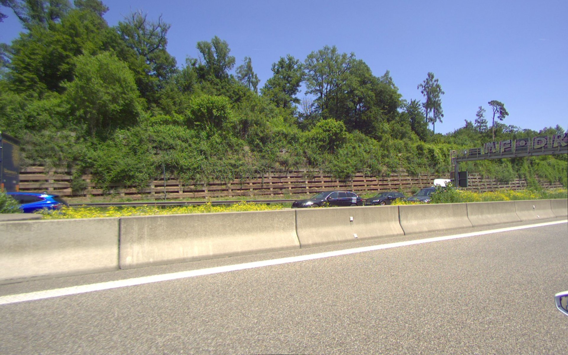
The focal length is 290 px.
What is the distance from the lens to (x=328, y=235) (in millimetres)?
6961

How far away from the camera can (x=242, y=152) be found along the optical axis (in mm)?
31536

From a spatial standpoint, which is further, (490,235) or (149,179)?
(149,179)

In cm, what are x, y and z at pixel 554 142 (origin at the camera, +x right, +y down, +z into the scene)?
(3235, -430, 3509)

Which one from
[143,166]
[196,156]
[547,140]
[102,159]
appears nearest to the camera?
[102,159]

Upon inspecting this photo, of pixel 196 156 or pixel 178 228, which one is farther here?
pixel 196 156

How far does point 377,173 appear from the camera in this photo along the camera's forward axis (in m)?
41.3

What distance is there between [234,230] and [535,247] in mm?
6914

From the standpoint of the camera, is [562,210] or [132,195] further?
[132,195]

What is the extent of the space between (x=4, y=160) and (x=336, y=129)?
30.8 meters

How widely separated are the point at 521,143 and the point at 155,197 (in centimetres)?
4513

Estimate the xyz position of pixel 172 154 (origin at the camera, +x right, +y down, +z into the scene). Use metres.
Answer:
(-10.64, -2.24, 27.17)

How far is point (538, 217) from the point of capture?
40.2 ft

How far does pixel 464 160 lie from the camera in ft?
176

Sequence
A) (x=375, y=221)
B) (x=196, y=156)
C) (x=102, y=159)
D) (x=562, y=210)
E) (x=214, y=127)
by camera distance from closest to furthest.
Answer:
1. (x=375, y=221)
2. (x=562, y=210)
3. (x=102, y=159)
4. (x=196, y=156)
5. (x=214, y=127)

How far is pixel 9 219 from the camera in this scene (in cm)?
428

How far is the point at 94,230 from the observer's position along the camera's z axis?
472 centimetres

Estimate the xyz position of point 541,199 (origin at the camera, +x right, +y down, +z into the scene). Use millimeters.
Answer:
(11872, 876, 13548)

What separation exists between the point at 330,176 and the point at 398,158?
563 inches

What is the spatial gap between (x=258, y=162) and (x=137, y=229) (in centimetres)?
2696

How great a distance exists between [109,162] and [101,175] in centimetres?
119

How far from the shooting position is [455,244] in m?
7.07

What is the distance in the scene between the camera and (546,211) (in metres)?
13.4
